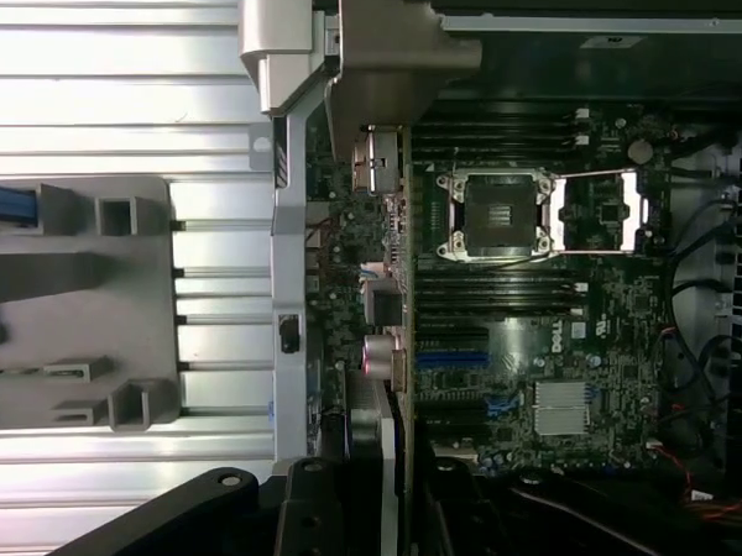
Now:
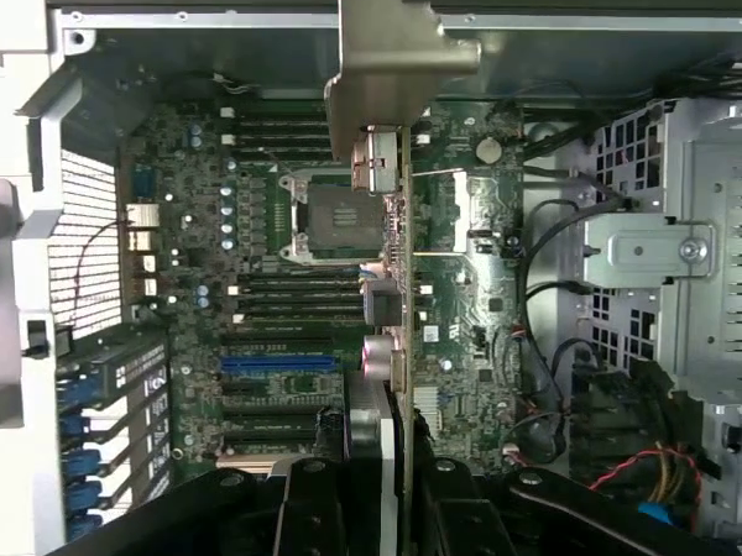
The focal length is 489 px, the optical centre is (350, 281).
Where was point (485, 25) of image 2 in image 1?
[729, 29]
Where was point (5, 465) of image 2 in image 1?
[152, 459]
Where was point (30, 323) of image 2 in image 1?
[281, 317]
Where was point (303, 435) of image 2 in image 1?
[451, 430]
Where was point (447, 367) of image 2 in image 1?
[595, 363]
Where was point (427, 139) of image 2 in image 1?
[586, 140]
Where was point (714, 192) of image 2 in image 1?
out of view
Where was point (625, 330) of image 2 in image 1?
out of view
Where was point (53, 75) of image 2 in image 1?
[311, 75]
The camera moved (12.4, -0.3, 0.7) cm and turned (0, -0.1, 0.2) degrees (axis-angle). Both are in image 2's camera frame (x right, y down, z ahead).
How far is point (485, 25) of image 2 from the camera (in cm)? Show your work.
In image 1: (729, 29)
Lens distortion: small
Corrected for the turn = (729, 29) rotated by (0, 0.1, -0.2) degrees = (729, 27)
Shift in x = 729 − 485 = 244 px
Pixels from centre = 729 − 350 = 379 px
Depth = (focal length × move right − pixels from centre × move ahead) ÷ shift = (489 × 12.4 − 379 × 0.7) ÷ 244 = (6063.6 − 265.3) ÷ 244 = 5798.3 ÷ 244 = 23.8 cm
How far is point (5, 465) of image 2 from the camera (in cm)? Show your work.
In image 1: (152, 459)
Lens distortion: small
Corrected for the turn = (152, 459) rotated by (0, 0.1, -0.2) degrees = (154, 460)
Shift in x = 154 − 5 = 149 px
Pixels from centre = 154 − 350 = -196 px
Depth = (focal length × move right − pixels from centre × move ahead) ÷ shift = (489 × 12.4 − (-196) × 0.7) ÷ 149 = (6063.6 − (-137.2)) ÷ 149 = 6200.8 ÷ 149 = 41.6 cm
